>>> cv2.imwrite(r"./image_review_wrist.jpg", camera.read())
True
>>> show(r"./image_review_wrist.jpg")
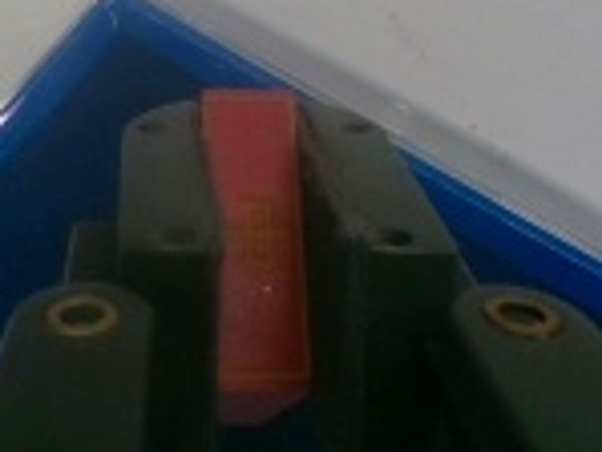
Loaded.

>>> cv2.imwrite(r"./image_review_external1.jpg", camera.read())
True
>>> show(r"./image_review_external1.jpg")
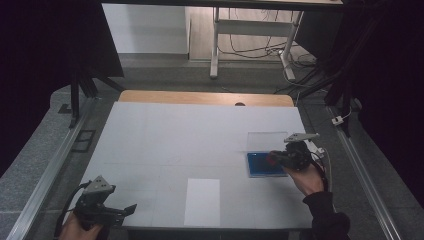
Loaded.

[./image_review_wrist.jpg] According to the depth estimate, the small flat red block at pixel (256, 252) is 95 mm from the camera.
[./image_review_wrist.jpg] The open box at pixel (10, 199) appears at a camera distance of 165 mm.
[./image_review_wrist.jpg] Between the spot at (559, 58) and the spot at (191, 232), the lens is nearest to the spot at (191, 232).
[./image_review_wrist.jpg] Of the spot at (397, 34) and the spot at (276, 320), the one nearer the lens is the spot at (276, 320).
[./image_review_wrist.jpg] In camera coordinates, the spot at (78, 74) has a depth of 176 mm.
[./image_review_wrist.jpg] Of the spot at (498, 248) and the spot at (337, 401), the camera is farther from the spot at (498, 248).
